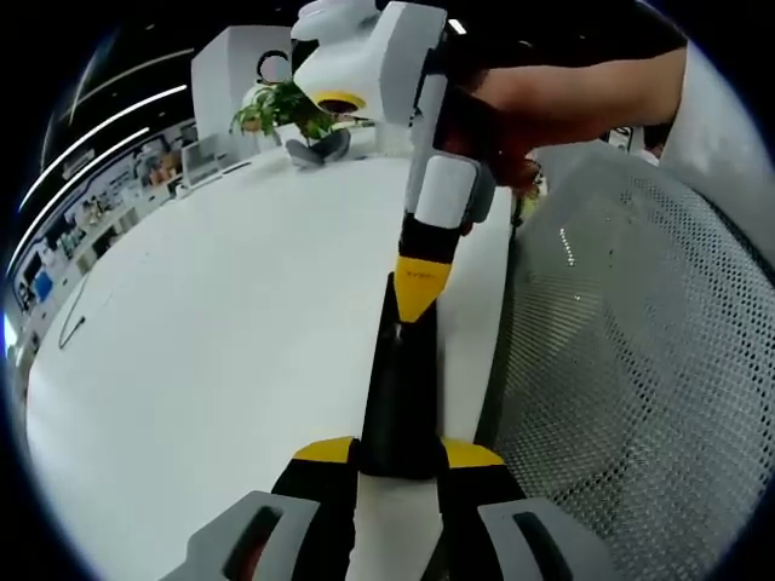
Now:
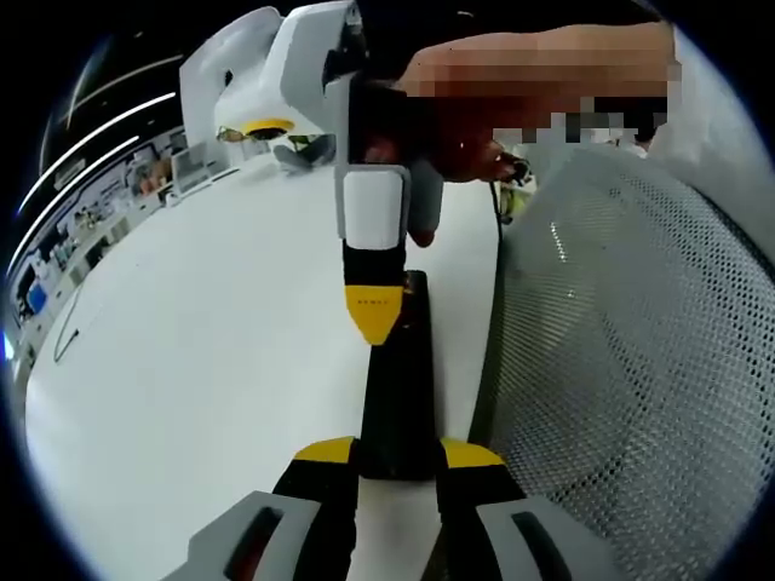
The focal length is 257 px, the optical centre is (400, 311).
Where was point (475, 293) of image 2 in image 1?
[484, 292]
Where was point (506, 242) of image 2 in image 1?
[517, 244]
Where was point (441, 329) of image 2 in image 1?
[450, 327]
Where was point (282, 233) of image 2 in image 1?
[294, 226]
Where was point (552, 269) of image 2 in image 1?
[561, 271]
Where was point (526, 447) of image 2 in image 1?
[529, 446]
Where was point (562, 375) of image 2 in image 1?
[568, 376]
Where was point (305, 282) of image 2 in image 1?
[316, 276]
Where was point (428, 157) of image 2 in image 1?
moved
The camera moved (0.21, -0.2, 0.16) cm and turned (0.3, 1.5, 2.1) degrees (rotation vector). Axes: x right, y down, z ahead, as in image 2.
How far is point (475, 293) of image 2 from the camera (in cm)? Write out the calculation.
Same point in image 1: (484, 292)
Lens distortion: small
With the camera's turn undone = (484, 292) rotated by (-0.3, -1.5, -2.1) degrees = (476, 291)
Shift in y = 291 − 293 = -2 px, too small to triangulate
Depth by eye ≈ 20.6 cm
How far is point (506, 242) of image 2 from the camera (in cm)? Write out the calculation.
Same point in image 1: (517, 244)
Lens distortion: too large to triangulate
Depth by eye ≈ 25.1 cm
